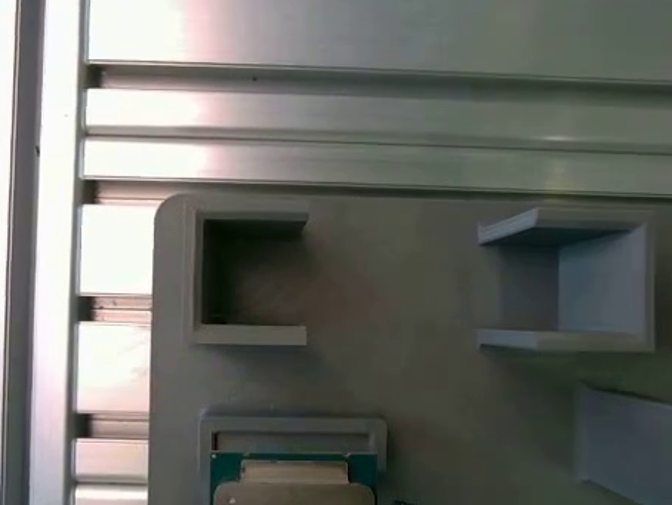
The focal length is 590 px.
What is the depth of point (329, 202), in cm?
19.5
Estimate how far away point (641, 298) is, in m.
0.155
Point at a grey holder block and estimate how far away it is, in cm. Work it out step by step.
Position in the image: (576, 267)
Edges: (499, 279), (652, 279)
Apparent span = 652 − 499 = 153 px
Physical span ≈ 4.7 cm
Depth = focal length × physical span / apparent span = 590 × 4.7 / 153 = 18.1 cm
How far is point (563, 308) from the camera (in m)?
0.191
